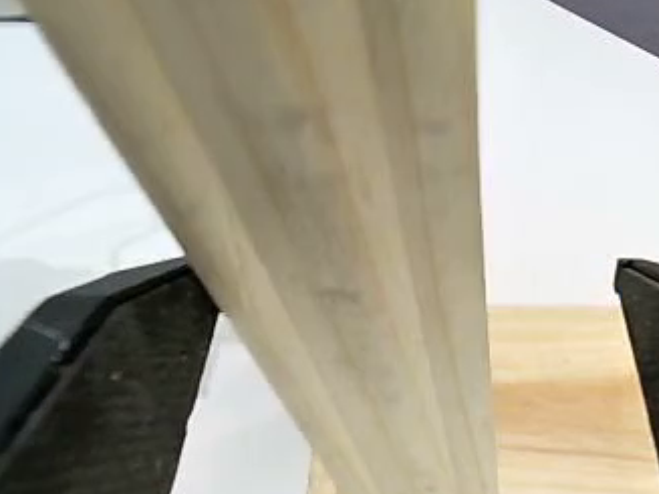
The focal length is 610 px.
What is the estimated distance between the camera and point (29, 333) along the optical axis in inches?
2.86

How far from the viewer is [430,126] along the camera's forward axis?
2.61 inches

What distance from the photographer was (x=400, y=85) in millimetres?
63

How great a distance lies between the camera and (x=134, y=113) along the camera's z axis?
66mm

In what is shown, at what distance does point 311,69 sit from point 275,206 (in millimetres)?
19

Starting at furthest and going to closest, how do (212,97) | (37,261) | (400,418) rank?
1. (37,261)
2. (400,418)
3. (212,97)

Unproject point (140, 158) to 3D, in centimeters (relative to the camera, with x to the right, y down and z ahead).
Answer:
(-2.0, -1.0, 7.1)

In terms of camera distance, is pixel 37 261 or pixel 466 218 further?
pixel 37 261

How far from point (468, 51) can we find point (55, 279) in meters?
0.334

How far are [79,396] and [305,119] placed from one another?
3.6cm

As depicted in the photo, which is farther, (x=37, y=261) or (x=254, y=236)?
(x=37, y=261)

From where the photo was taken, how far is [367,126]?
0.218 ft

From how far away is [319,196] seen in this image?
0.073 meters

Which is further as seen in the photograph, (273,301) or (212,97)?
(273,301)

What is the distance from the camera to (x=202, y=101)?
0.065 metres

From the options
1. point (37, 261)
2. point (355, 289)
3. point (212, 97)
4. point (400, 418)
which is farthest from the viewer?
point (37, 261)

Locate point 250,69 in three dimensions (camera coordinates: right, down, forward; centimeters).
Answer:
(-0.8, -1.8, 6.2)

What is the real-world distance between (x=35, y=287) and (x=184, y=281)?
0.293 meters

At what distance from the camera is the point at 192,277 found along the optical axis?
0.090 metres

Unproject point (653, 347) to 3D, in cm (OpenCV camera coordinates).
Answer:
(4.7, 1.5, 8.4)

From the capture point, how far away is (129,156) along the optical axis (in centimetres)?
7.1

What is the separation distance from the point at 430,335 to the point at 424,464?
0.043 metres
